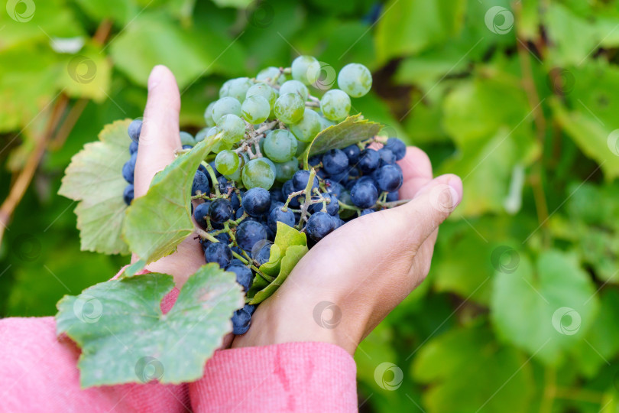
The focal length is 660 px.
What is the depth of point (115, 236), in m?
0.43
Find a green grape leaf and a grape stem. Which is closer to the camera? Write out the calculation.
Green grape leaf: at (144, 328), depth ≈ 31.6 cm
Grape stem: at (306, 198), depth ≈ 36.6 cm
Comparison: 31.6 < 36.6
Closer: green grape leaf
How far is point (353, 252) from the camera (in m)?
0.35
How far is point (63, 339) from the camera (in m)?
0.31
